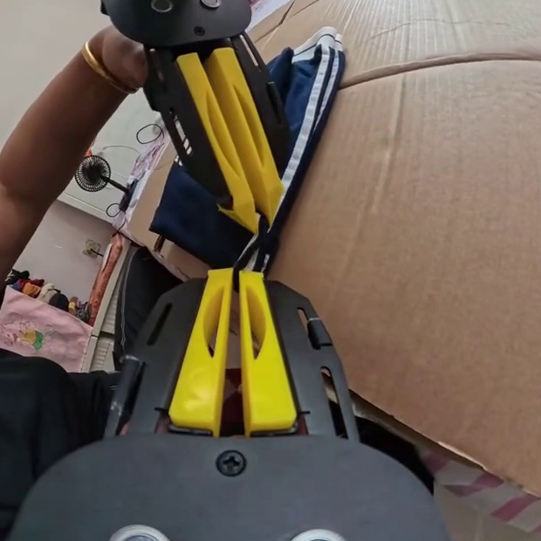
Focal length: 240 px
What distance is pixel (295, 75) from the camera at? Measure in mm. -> 701 mm
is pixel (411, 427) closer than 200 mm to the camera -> no
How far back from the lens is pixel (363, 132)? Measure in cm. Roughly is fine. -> 54 cm
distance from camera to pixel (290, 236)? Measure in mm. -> 620 mm
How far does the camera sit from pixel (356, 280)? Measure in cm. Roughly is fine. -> 46 cm
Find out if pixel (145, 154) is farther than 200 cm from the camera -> yes
